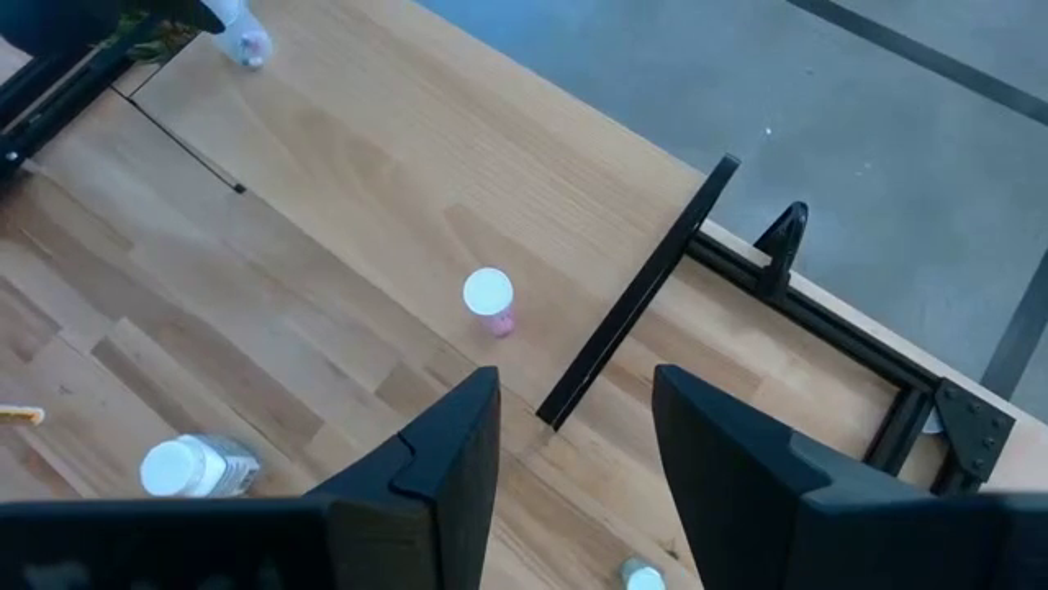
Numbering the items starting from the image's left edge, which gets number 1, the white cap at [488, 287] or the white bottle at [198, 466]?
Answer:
the white bottle
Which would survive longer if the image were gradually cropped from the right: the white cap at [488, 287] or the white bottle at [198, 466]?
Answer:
the white bottle
